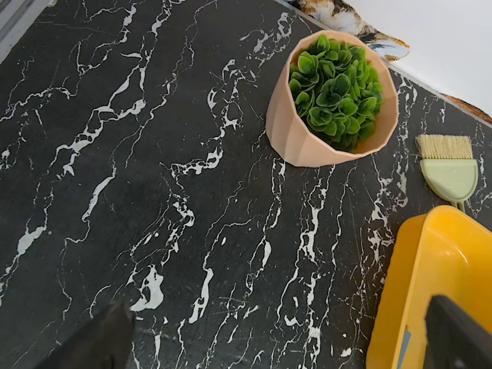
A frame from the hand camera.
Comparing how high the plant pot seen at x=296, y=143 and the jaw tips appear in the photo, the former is higher.
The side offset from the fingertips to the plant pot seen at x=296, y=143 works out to 1.4 cm right.
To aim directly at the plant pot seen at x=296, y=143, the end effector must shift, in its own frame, down.
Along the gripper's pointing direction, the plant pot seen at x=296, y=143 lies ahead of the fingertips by 22.7 cm.
